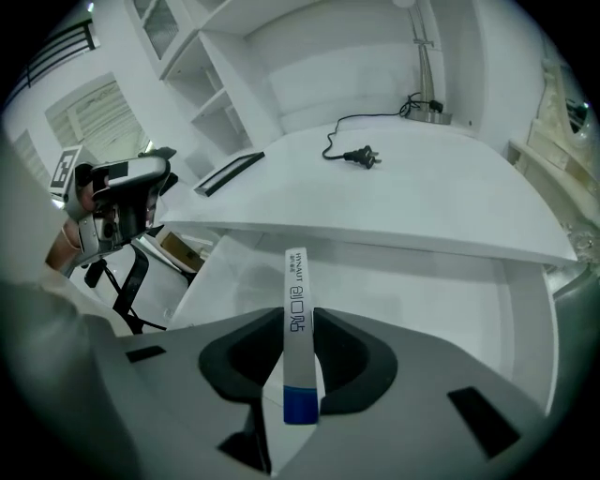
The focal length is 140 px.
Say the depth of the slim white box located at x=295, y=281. 119 mm
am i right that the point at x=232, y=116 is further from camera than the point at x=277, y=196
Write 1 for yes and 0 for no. 1
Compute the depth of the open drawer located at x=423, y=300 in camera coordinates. 155 mm
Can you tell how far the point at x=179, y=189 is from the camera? 717 mm
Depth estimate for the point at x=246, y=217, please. 181 mm
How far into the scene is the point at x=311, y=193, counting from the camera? 169 mm
